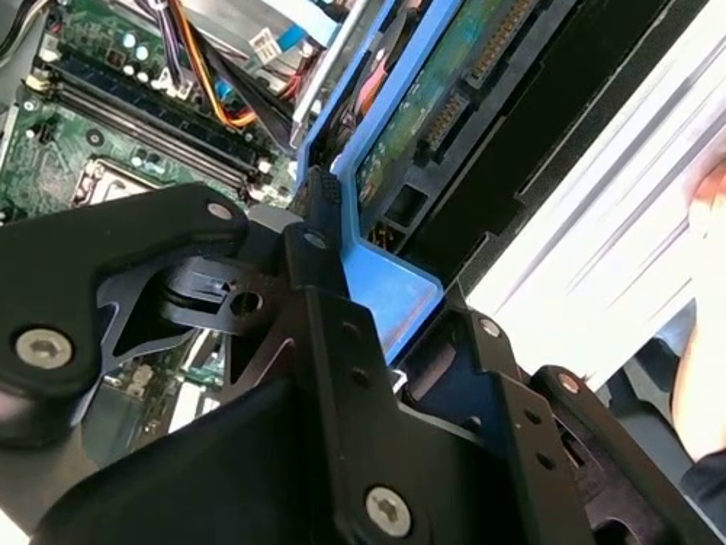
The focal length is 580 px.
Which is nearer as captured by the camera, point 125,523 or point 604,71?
point 125,523

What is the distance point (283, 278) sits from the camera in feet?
0.36

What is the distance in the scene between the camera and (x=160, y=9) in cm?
28.1

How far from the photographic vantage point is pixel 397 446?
0.240ft

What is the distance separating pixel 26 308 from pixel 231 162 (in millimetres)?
318

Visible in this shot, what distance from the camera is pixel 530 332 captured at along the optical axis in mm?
497

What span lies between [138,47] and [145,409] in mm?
263

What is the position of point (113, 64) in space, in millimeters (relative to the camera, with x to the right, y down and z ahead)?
(-152, -127, 340)

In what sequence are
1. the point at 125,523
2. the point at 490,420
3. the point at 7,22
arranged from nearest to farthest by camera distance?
the point at 125,523
the point at 490,420
the point at 7,22

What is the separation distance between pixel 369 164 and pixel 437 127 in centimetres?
2.7

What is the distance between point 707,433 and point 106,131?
608 mm

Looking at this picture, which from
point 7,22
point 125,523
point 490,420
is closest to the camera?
point 125,523

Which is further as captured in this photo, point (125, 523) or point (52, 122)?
point (52, 122)

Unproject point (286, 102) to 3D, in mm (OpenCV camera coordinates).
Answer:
(-43, -95, 318)

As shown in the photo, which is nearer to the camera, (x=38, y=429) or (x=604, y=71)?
(x=38, y=429)

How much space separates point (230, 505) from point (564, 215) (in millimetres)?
421

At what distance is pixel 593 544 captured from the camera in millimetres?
75

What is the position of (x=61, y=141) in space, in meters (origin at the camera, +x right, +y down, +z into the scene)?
(-0.201, -0.087, 0.370)

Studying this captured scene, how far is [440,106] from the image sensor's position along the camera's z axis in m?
0.13

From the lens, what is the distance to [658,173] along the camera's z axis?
42.9cm

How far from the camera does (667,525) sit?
9.1cm

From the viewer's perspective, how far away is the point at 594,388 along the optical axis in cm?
53.3
